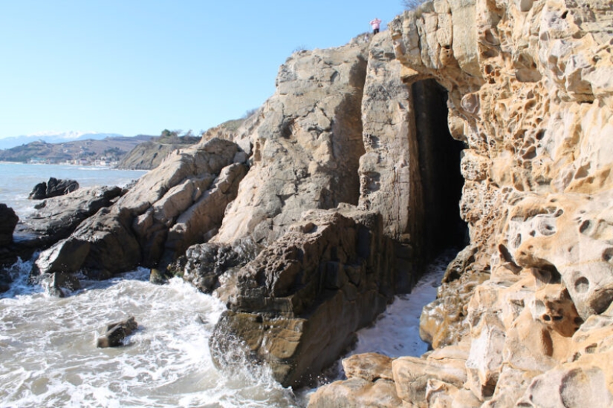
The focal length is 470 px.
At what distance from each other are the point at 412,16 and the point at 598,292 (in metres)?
5.18

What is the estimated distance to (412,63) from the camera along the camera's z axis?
22.4 feet

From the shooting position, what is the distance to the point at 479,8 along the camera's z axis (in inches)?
198

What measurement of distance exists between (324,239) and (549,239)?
4187 millimetres

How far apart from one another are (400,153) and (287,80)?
425 centimetres

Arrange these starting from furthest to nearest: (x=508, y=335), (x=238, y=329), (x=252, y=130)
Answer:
(x=252, y=130)
(x=238, y=329)
(x=508, y=335)

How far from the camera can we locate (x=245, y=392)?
522 cm

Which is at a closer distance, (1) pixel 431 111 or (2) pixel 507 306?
(2) pixel 507 306

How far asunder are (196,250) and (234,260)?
85 centimetres

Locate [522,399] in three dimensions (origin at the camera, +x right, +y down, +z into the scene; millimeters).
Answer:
(954, 863, 2090)

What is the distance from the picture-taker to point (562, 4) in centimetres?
326

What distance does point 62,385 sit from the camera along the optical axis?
554 cm

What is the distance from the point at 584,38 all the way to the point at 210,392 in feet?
15.8

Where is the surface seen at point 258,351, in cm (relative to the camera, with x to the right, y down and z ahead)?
(-56, 172, 552)

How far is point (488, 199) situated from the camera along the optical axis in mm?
6227

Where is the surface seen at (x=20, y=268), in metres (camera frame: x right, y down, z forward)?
(-6.03, 1.35, 9.98)

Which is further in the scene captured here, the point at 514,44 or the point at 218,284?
the point at 218,284

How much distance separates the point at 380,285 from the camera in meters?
7.70

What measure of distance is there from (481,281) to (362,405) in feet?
9.40

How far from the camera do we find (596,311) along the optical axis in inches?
84.0

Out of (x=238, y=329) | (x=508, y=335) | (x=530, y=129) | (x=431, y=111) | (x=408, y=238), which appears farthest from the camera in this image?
(x=431, y=111)

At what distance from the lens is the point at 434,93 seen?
10.7 m

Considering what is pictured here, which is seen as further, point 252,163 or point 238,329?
point 252,163
